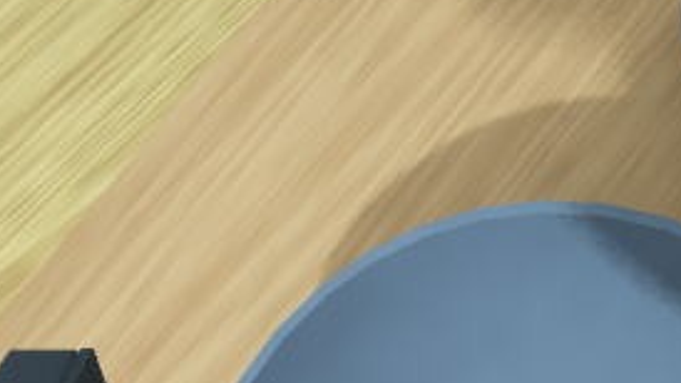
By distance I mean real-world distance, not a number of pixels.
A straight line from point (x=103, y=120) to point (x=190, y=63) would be 4 centimeters long.
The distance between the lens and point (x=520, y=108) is 26 centimeters.
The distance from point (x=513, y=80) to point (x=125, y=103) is 14 centimeters.
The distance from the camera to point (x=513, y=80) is 26 centimeters.
